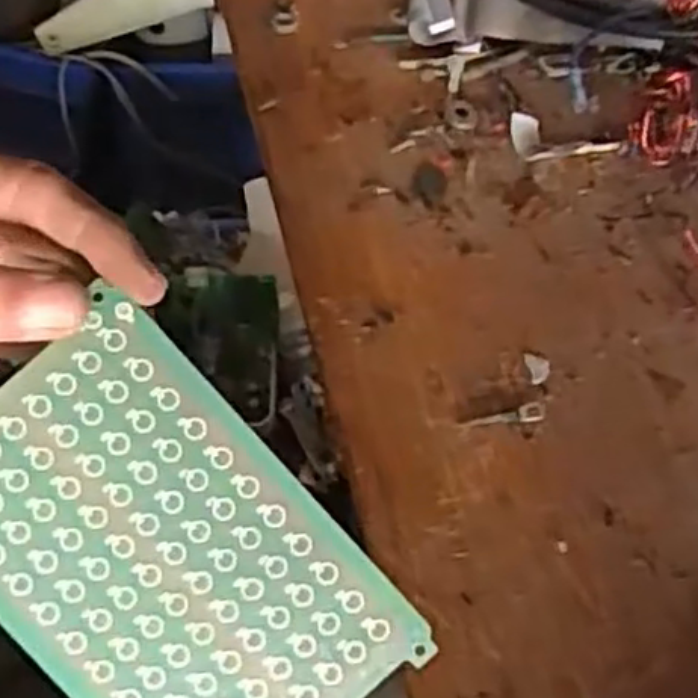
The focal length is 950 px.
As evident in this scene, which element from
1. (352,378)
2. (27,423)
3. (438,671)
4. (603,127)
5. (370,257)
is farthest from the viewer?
(603,127)

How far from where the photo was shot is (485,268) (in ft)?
1.443

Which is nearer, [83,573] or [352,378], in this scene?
[83,573]

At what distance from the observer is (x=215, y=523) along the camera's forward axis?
26.0 centimetres

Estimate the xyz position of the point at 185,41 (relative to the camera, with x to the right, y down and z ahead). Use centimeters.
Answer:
(-21.3, -40.1, 122.3)

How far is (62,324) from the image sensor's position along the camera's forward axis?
252 mm

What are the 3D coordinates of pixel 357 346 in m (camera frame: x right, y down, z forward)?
(0.004, -0.001, 0.412)

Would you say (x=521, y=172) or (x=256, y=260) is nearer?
(x=521, y=172)

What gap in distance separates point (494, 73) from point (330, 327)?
0.199m

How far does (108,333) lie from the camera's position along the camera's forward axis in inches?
10.09

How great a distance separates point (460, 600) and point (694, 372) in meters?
0.145

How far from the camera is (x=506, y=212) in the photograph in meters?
0.459

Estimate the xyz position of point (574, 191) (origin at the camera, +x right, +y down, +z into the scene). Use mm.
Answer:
(114, -79, 468)

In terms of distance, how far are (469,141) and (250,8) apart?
0.575 feet

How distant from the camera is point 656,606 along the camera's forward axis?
339 mm

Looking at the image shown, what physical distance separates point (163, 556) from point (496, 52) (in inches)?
14.67

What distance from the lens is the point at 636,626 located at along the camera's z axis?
0.334 m

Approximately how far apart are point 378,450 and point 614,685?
0.121m

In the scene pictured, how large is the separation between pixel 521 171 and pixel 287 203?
0.393 feet

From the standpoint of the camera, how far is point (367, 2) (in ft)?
1.885

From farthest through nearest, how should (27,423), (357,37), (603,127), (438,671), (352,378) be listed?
(357,37)
(603,127)
(352,378)
(438,671)
(27,423)

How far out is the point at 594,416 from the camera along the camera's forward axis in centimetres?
38.7

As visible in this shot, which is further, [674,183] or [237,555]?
[674,183]
